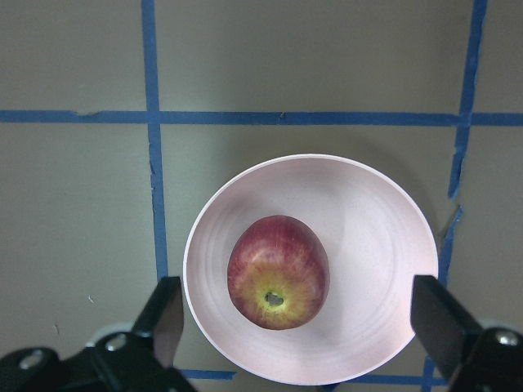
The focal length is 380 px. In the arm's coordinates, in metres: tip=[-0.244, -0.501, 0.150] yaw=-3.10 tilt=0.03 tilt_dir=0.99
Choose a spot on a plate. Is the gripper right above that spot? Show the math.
Plate: pixel (373, 230)
Going straight down, the gripper lands at: (290, 200)
Error right in the picture ≈ 0.066 m
Error up in the picture ≈ -0.027 m
Picture right, in the arm's axes = (cos(yaw), sin(yaw)) = (cos(-3.10), sin(-3.10)) = (-0.999, -0.042)
Picture up, in the arm's axes = (-sin(yaw), cos(yaw)) = (0.042, -0.999)
Move = error right * picture right + error up * picture up = 0.066 * (-0.999, -0.042) + (-0.027) * (0.042, -0.999) = (-0.067, 0.024) m
Target = tip + move = (-0.244, -0.501) + (-0.067, 0.024) = (-0.311, -0.477) m
Distance to move = sqrt((-0.067)^2 + 0.024^2) = 0.071 m
Lined up (within 0.02 m)? 0.071 >= 0.02, so no
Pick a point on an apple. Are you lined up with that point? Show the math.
Apple: pixel (279, 278)
Going straight down, the gripper lands at: (290, 200)
Error right in the picture ≈ -0.008 m
Error up in the picture ≈ -0.035 m
Picture right, in the arm's axes = (cos(yaw), sin(yaw)) = (cos(-3.10), sin(-3.10)) = (-0.999, -0.042)
Picture up, in the arm's axes = (-sin(yaw), cos(yaw)) = (0.042, -0.999)
Move = error right * picture right + error up * picture up = -0.008 * (-0.999, -0.042) + (-0.035) * (0.042, -0.999) = (0.007, 0.035) m
Target = tip + move = (-0.244, -0.501) + (0.007, 0.035) = (-0.237, -0.466) m
Distance to move = sqrt(0.007^2 + 0.035^2) = 0.036 m
Lined up (within 0.02 m)? 0.036 >= 0.02, so no
